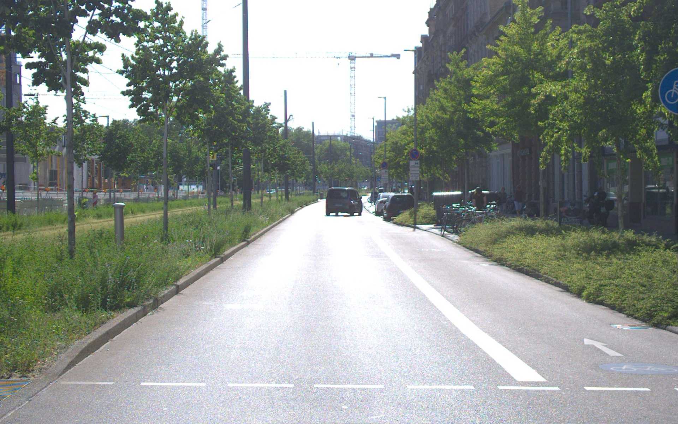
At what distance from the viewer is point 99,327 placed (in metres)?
12.6

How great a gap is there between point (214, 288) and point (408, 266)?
804cm

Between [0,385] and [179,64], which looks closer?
[0,385]

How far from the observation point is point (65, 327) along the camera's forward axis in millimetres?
12415

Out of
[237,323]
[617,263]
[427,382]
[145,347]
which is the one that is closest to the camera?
[427,382]

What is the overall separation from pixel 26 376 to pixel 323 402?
2.57 m

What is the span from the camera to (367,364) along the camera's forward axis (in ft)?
35.4

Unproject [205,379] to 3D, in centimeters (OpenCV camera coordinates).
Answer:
(-108, 140, 995)

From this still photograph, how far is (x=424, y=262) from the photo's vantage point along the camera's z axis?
89.9 ft

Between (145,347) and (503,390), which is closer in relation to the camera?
(503,390)

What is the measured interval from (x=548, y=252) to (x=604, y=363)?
13.3 meters

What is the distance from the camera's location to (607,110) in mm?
26295

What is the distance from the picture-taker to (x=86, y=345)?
36.7ft

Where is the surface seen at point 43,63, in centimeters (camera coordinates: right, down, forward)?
(-408, -199, 1682)

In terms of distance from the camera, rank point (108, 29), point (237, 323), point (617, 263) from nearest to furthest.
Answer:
point (237, 323), point (108, 29), point (617, 263)

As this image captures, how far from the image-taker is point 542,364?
11.1m

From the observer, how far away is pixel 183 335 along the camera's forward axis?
42.1 feet

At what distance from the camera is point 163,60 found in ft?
85.2

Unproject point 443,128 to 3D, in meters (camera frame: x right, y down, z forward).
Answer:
(5.07, -3.75, 57.40)

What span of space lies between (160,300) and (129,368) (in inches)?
187

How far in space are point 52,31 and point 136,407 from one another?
8.55m

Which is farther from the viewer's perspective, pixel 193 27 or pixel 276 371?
pixel 193 27

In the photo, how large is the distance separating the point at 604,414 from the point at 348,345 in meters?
3.96
